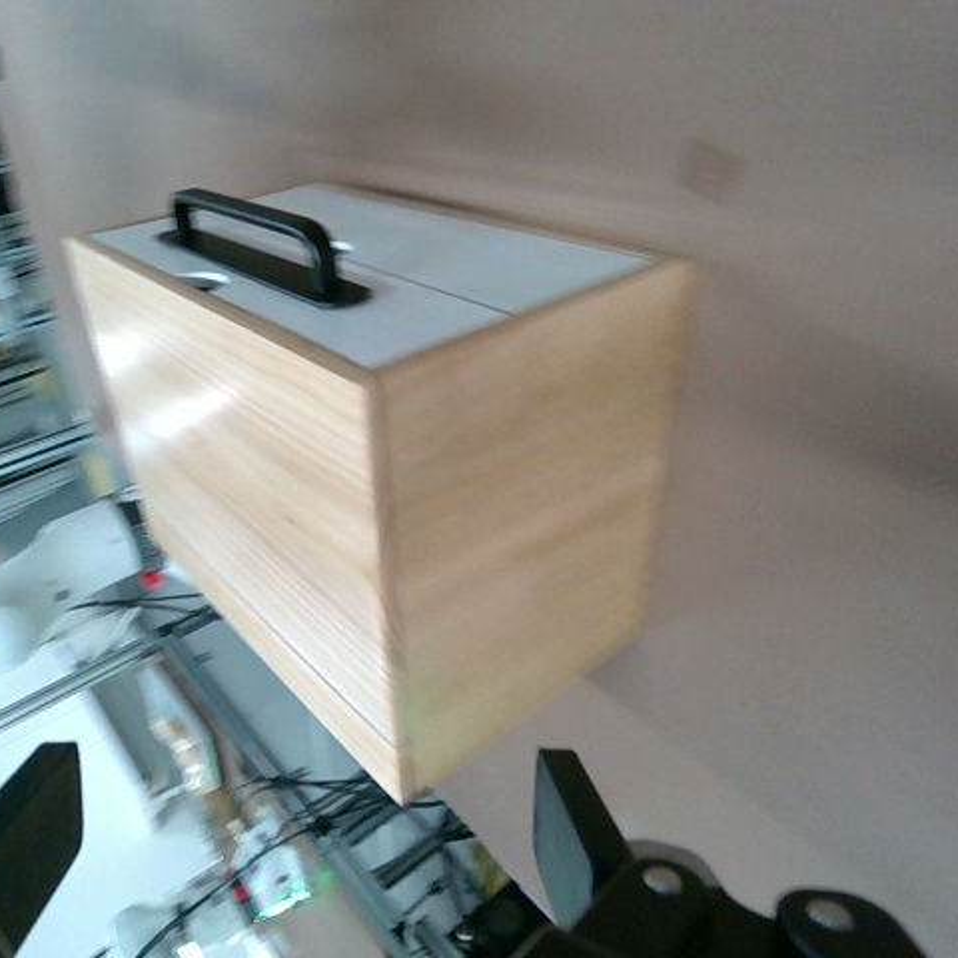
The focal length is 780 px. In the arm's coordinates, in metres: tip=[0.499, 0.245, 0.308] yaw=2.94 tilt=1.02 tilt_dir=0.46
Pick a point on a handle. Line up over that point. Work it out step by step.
Handle: at (324, 290)
Where the gripper would land: (901, 355)
Gap right in the picture ≈ -0.186 m
Gap up in the picture ≈ 0.003 m
Picture right, in the arm's axes = (cos(yaw), sin(yaw)) = (cos(2.94), sin(2.94)) = (-0.980, 0.200)
Picture up, in the arm's axes = (-sin(yaw), cos(yaw)) = (-0.200, -0.980)
Move = gap right * picture right + gap up * picture up = -0.186 * (-0.980, 0.200) + 0.003 * (-0.200, -0.980) = (0.182, -0.040) m
New position = tip + move = (0.499, 0.245) + (0.182, -0.040) = (0.681, 0.205) m
Distance to move = sqrt(0.182^2 + (-0.040)^2) = 0.186 m
Lined up before the move (within 0.02 m)? 0.186 >= 0.02, so no
